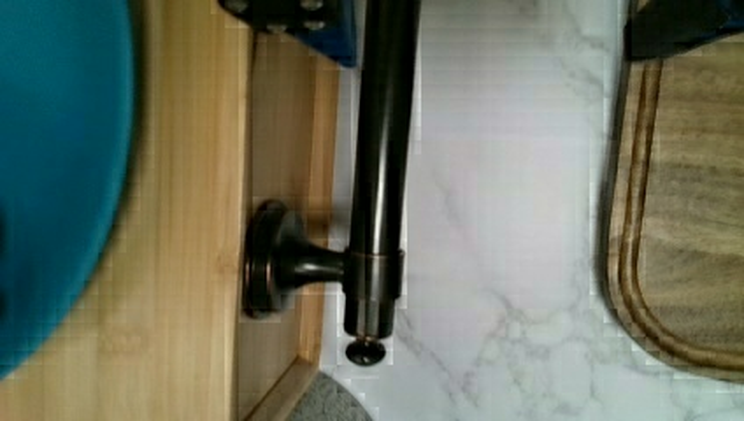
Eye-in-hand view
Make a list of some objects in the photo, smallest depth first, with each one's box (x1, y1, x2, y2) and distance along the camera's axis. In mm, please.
1. wooden drawer: [0, 0, 337, 421]; 181 mm
2. teal plate: [0, 0, 135, 379]; 184 mm
3. dark bronze drawer handle: [242, 0, 421, 365]; 219 mm
4. wooden cutting board: [607, 37, 744, 381]; 270 mm

